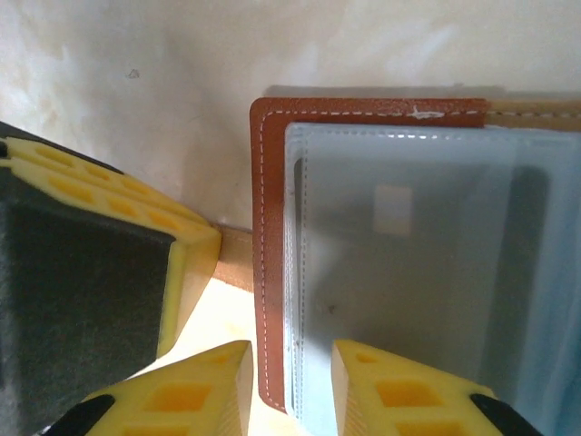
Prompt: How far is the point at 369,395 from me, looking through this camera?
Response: I'd estimate 6 cm.

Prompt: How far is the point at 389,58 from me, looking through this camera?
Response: I'd estimate 8 cm.

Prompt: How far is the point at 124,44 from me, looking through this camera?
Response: I'd estimate 13 cm.

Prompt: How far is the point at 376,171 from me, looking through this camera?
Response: I'd estimate 8 cm.

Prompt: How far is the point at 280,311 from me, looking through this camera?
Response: I'd estimate 11 cm.

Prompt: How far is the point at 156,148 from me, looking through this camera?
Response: I'd estimate 13 cm.

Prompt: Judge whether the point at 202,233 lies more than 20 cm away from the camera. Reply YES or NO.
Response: NO

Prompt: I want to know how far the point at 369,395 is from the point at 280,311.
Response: Just about 5 cm.

